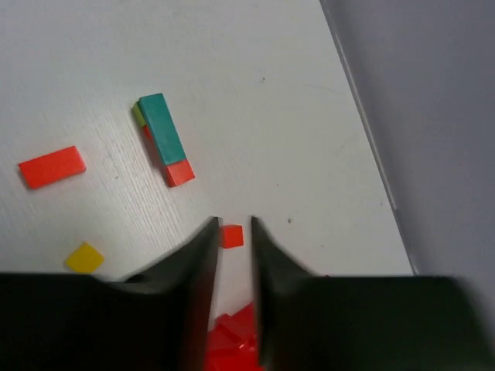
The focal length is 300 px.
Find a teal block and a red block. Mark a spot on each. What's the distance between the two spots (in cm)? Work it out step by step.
Teal block: at (153, 107), depth ≈ 31.3 cm
Red block: at (43, 170), depth ≈ 27.7 cm
Gap in the image plane ≈ 11.3 cm
Depth gap = 31.3 − 27.7 = 3.6 cm
Straight-line distance = √(gap in the image plane² + depth gap²) = √(11.3² + 3.6²) = 11.9 cm
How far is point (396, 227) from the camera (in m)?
0.56
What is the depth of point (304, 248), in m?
0.45
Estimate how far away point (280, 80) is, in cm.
44.1
